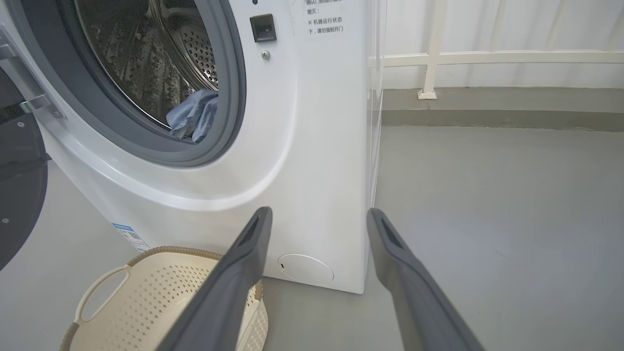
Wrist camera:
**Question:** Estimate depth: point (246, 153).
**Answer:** about 31.7 cm

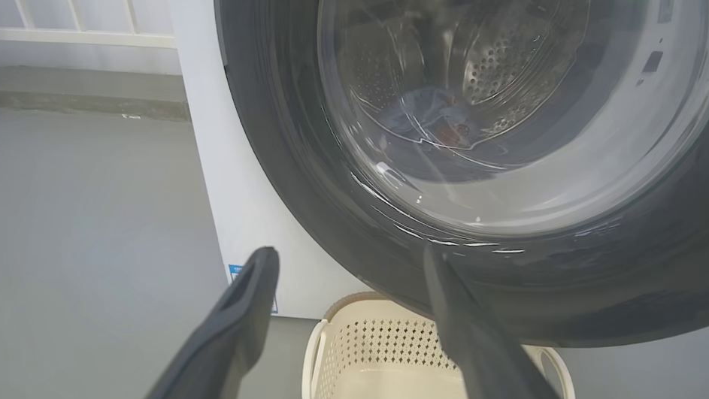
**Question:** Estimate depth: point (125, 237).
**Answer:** about 72.0 cm

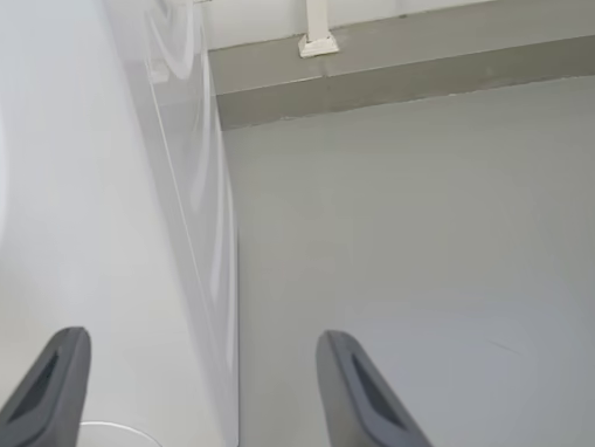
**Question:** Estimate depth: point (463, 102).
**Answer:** about 109.5 cm

